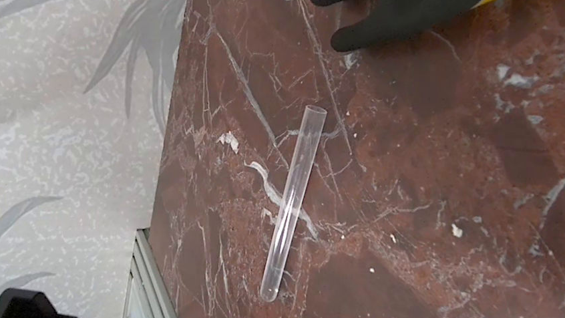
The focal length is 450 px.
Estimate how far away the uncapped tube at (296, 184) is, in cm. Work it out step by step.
True size ≈ 15.3 cm
Opposite edges: (265, 299), (317, 107)
Size in pixels = √((317 − 265)² + (299 − 107)²) = 199 px
Depth = focal length × true size / size in pixels = 450 × 15.3 / 199 = 34.6 cm
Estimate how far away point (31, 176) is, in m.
0.658
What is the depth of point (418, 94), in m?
0.243
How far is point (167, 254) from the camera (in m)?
0.608
